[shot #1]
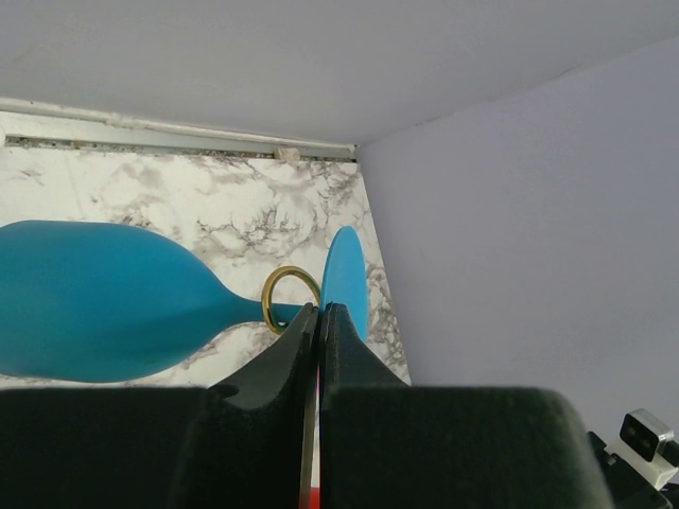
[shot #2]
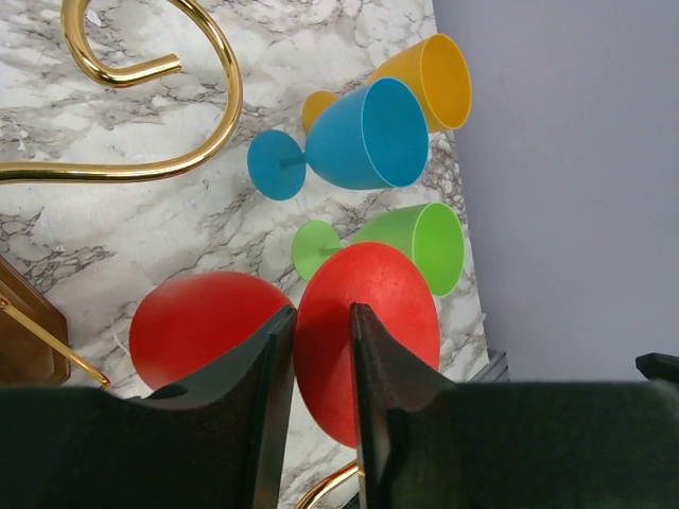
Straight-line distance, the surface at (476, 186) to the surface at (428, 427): 74.8 centimetres.
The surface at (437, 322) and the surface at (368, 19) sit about 50.8 centimetres from each other.
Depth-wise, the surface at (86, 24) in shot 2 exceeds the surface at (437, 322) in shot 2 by 14.9 centimetres.
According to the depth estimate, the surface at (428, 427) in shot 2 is 4.2 centimetres from the camera.
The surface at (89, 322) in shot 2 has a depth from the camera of 32.2 centimetres.
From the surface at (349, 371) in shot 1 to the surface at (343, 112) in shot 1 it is 59.5 centimetres.
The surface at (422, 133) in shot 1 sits 83.6 centimetres from the camera.
